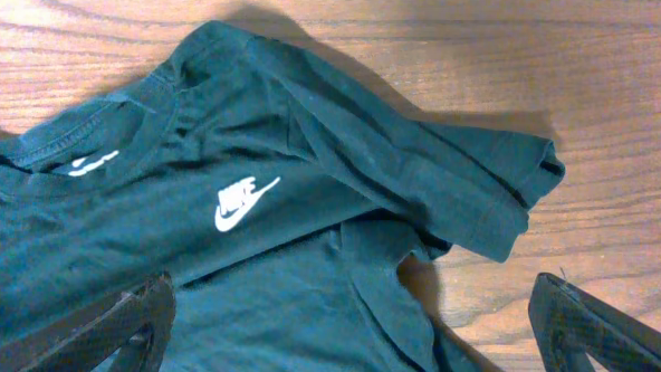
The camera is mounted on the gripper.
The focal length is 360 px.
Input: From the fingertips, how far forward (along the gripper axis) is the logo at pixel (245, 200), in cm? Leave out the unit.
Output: 13.3
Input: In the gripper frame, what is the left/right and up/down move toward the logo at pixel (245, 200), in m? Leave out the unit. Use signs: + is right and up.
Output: [-0.069, -0.045]
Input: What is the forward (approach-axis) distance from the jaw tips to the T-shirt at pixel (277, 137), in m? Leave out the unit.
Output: 0.144
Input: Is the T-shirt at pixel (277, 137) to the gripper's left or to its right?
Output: left
